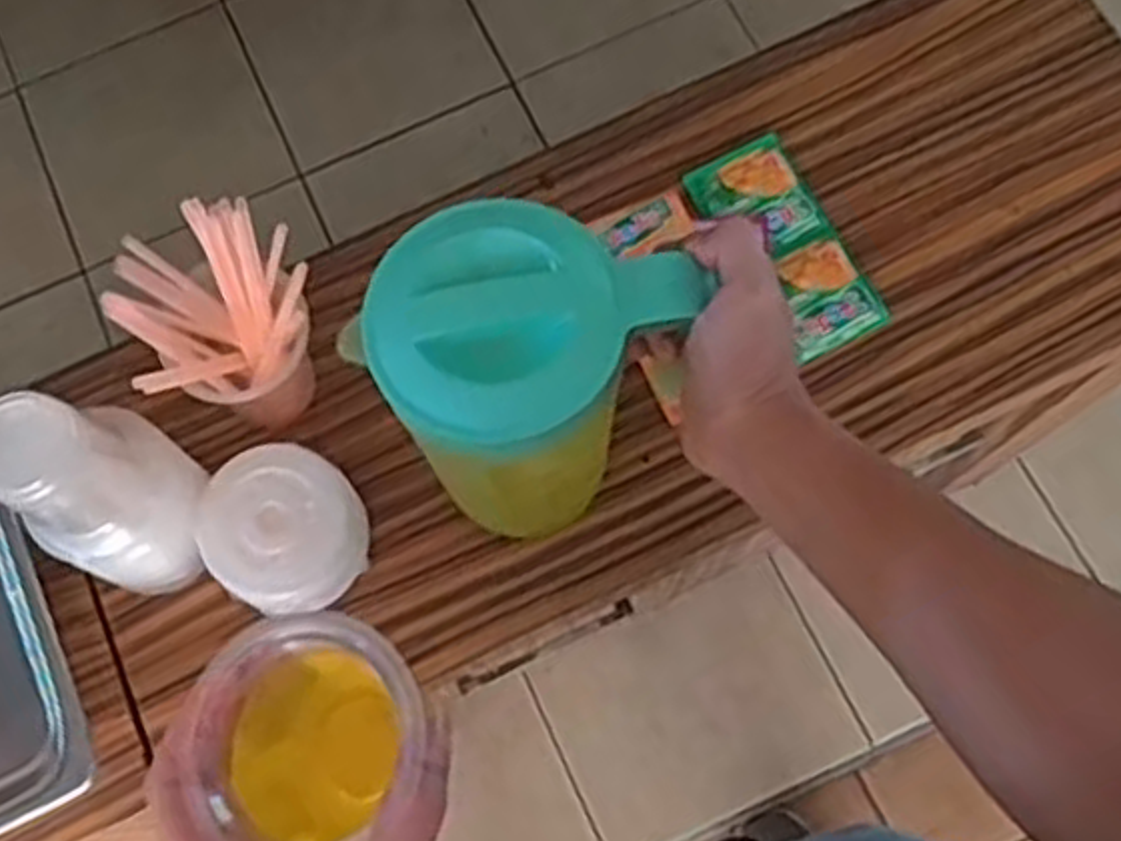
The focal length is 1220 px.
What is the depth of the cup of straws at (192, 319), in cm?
73.9
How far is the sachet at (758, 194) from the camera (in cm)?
82.9
